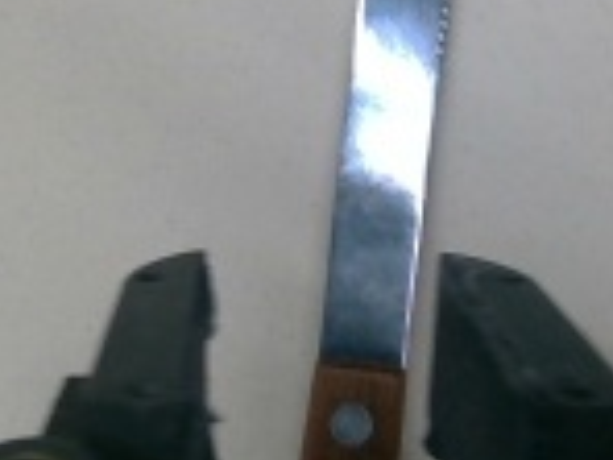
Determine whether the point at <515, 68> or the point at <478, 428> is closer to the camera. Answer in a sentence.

The point at <478, 428> is nearer.

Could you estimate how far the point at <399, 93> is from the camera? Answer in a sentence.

It's 6.0 inches away.

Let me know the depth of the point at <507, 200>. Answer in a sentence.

It's 5.7 inches away.

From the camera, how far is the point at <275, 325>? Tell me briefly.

Approximately 5.6 inches.

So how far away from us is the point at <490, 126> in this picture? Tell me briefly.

Looks like 5.9 inches.

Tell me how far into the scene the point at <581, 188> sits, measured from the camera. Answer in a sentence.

The camera is 5.7 inches from the point at <581, 188>.

